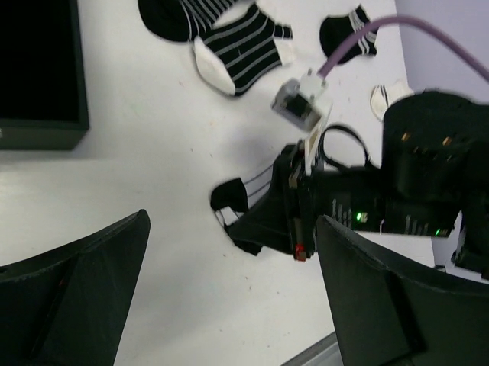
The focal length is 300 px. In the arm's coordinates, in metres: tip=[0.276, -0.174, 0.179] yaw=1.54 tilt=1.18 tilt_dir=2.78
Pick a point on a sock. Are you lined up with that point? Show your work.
Sock: pixel (234, 53)
Spot straight below the gripper: (124, 227)
Offset right in the picture: about 0.108 m
Offset up in the picture: about 0.218 m
Picture right, in the arm's axes = (cos(yaw), sin(yaw)) = (cos(1.54), sin(1.54)) = (0.031, 1.000)
Picture up, in the arm's axes = (-sin(yaw), cos(yaw)) = (-1.000, 0.031)
Move = offset right * picture right + offset up * picture up = 0.108 * (0.031, 1.000) + 0.218 * (-1.000, 0.031) = (-0.215, 0.115) m
New position = tip + move = (0.276, -0.174) + (-0.215, 0.115) = (0.061, -0.059) m
Distance to move = sqrt((-0.215)^2 + 0.115^2) = 0.244 m
Lined up (within 0.02 m)? 0.244 >= 0.02, so no
